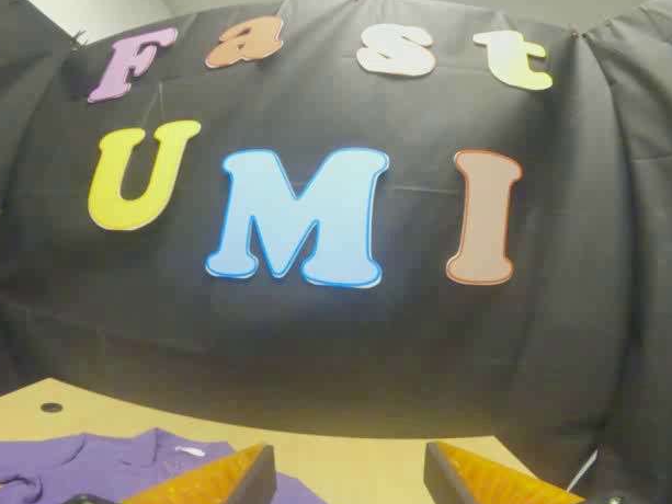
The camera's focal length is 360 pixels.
Depth reading at the tan table at x=373, y=480?
46.4 centimeters
Say the depth of the spot at pixel x=617, y=374.
55.3 centimeters
Does the gap between the lens and the spot at pixel x=491, y=413 exceed 110 centimeters?
No
How much distance separates the camera from the spot at pixel x=179, y=252?
65.6 centimeters
